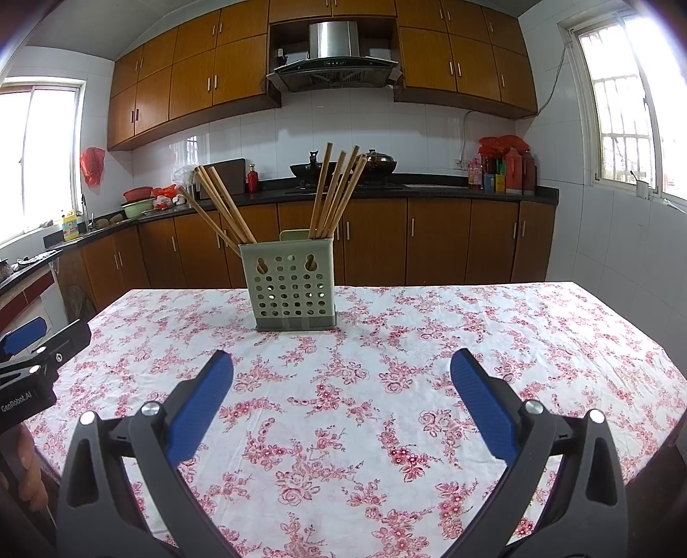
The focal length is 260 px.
- Work out how far pixel 494,354 is from the camera's viewpoint.
- Around 0.3 m
- Compute the depth of pixel 432,194 in camera coordinates.
- Around 1.4 m
- Is it pixel 183,214 or pixel 234,194 that's farther from the camera?
- Pixel 234,194
- what is distance of pixel 142,226 to the camera
- Around 1.5 m
- Quick one: depth of pixel 459,235?
- Around 1.5 m
- Any idea how far pixel 142,226 is from pixel 494,354?
- Around 2.1 m
- depth of pixel 387,256
- Around 1.5 m
